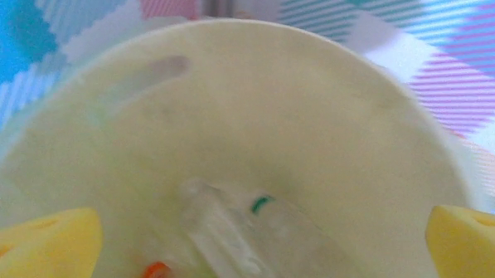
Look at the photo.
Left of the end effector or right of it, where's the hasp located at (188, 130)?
not in frame

Point to the bin, then give the depth in inches.
(390, 116), 9 inches

Before grasping, in my camera's picture, do I need to go up or down to point straight at the orange cap located at (155, 276)?
down

